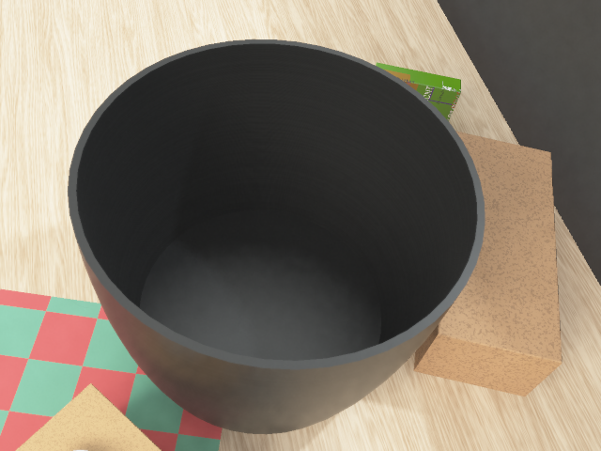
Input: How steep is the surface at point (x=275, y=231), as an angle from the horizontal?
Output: Approx. 0 degrees
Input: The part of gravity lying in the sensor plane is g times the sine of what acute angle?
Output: Approx. 36 degrees
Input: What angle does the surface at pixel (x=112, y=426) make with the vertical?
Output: Approx. 90 degrees
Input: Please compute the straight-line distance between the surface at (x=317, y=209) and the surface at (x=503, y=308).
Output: Approx. 0.181 metres
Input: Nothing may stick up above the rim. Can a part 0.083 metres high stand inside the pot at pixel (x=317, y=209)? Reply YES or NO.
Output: YES
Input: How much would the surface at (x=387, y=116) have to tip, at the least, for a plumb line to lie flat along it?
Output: Approx. 3 degrees
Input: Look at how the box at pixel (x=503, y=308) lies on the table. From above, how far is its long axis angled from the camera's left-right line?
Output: Approx. 79 degrees
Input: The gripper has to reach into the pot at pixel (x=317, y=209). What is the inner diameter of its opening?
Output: Approx. 0.241 metres
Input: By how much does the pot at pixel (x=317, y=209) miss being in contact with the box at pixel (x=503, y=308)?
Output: Approx. 0.013 metres
